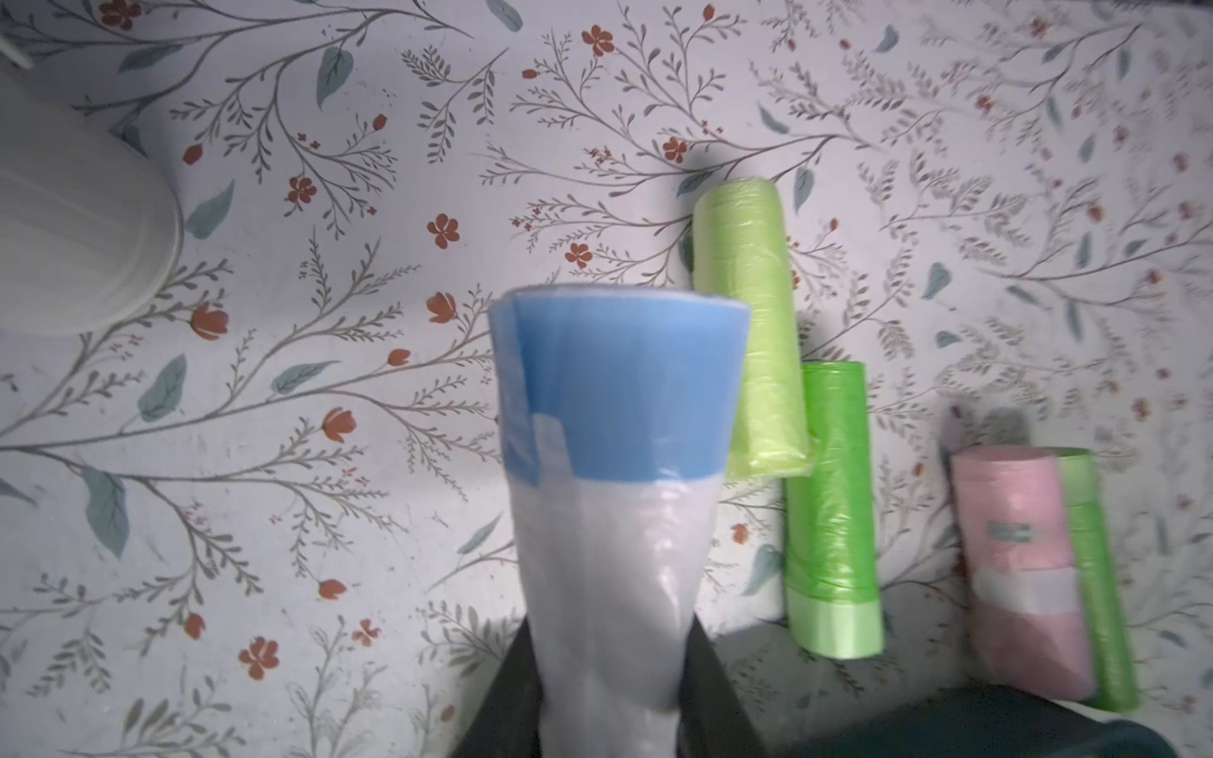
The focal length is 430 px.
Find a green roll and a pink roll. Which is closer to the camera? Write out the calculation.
Green roll: at (743, 264), depth ~ 21.6 cm
Pink roll: at (1030, 635), depth ~ 24.6 cm
Comparison: 21.6 < 24.6
Answer: green roll
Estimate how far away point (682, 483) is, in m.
0.068
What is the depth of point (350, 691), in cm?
20.3
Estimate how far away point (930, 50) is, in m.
0.313
